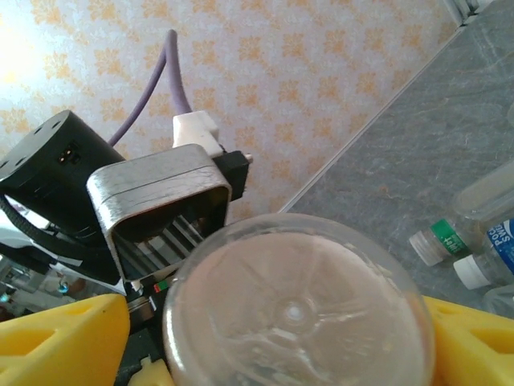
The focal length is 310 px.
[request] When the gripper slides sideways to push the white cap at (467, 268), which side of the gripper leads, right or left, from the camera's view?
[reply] right
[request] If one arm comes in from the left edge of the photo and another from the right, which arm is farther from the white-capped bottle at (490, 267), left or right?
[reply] left
